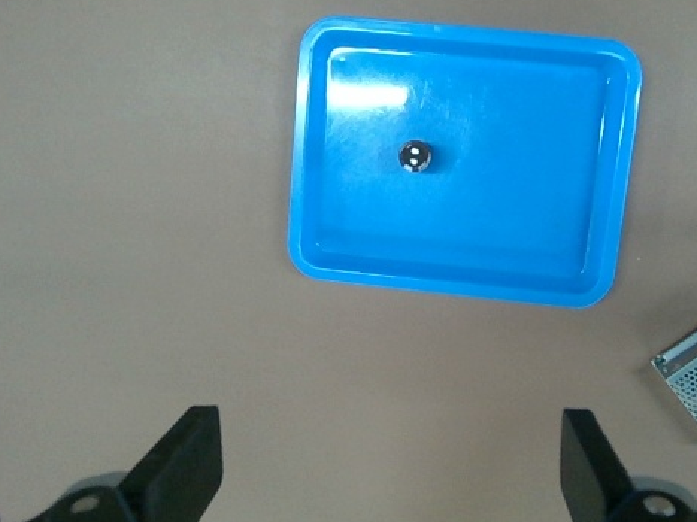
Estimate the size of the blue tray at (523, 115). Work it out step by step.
True span ≈ 33.0 cm
Edges: (295, 143), (628, 177)
Span in the image = √((628 − 295)² + (177 − 143)²) = 335 px
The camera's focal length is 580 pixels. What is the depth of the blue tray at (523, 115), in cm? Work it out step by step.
Distance from the camera = focal length × true span / span in the image = 580 × 33.0 / 335 = 57.1 cm
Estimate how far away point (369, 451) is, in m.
0.651
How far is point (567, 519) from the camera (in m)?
0.650
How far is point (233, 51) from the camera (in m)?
0.595
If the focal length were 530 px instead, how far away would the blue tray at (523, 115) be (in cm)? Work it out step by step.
Distance from the camera = focal length × true span / span in the image = 530 × 33.0 / 335 = 52.2 cm
